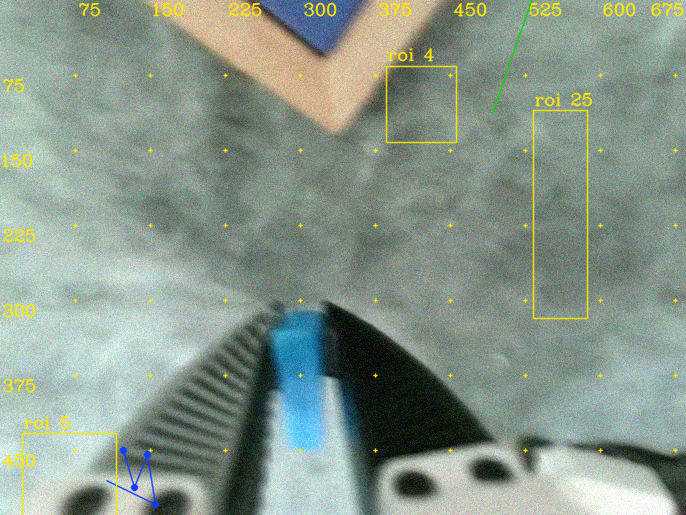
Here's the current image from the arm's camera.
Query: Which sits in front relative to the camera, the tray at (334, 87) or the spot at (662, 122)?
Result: the tray at (334, 87)
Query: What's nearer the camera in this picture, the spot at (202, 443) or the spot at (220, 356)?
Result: the spot at (202, 443)
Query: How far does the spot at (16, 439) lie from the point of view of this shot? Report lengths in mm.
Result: 149 mm
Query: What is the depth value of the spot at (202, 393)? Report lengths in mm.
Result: 93 mm
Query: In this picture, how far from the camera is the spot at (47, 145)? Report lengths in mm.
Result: 101 mm
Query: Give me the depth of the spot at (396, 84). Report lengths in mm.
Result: 100 mm
